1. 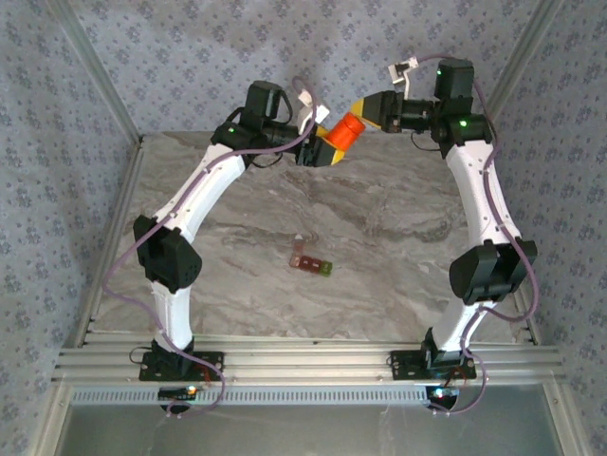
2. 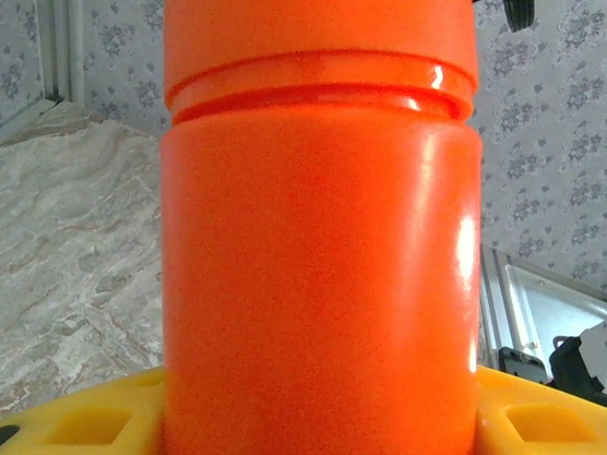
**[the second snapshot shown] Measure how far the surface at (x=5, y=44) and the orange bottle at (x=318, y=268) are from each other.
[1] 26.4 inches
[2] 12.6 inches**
[1]

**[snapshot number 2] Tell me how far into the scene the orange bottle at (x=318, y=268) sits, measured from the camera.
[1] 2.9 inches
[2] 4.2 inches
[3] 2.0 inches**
[3]

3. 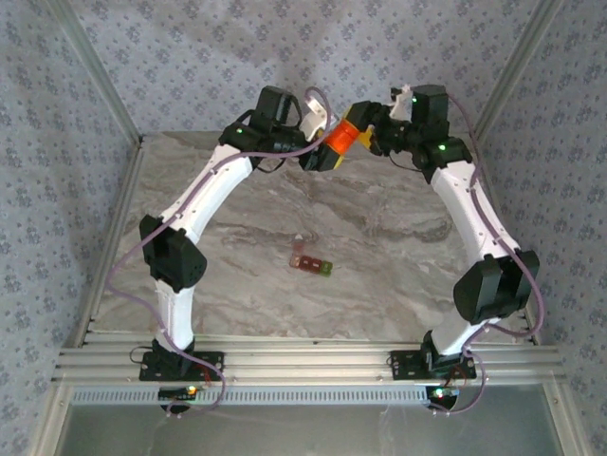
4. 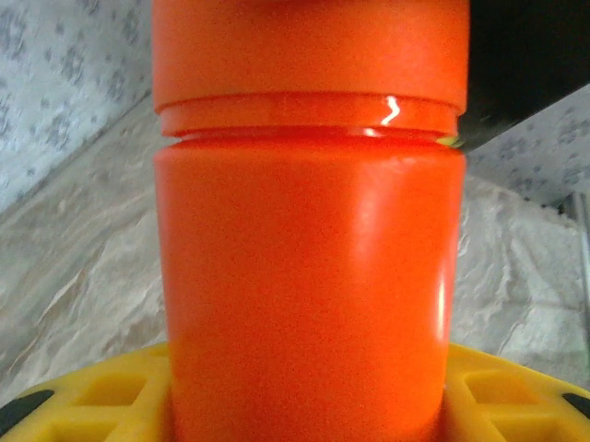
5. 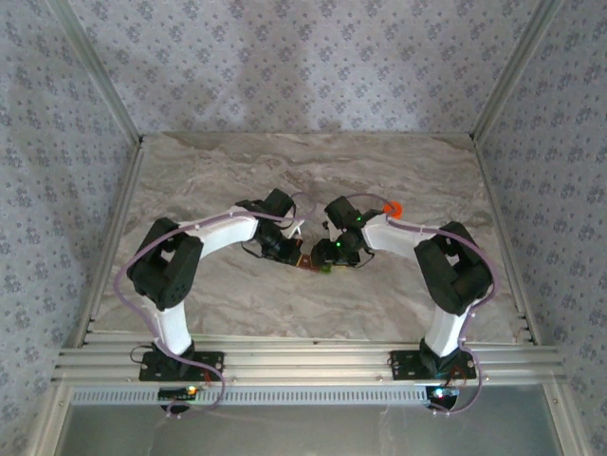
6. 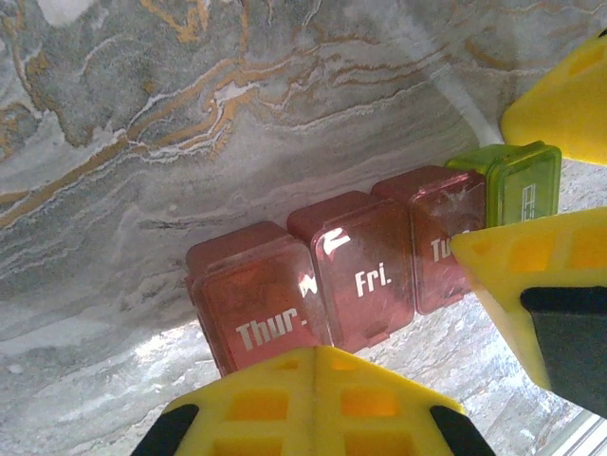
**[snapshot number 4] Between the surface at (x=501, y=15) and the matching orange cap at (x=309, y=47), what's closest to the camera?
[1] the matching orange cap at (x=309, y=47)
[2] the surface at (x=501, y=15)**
[1]

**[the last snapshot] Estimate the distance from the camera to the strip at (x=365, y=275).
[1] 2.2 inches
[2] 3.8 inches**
[2]

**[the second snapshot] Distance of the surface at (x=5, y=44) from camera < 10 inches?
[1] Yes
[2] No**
[2]

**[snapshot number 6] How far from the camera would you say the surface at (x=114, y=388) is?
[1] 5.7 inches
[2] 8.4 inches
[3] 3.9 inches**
[3]

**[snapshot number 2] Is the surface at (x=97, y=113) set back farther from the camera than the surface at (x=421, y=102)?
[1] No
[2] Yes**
[2]

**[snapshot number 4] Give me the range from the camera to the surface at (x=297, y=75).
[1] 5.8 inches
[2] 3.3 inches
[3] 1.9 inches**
[3]

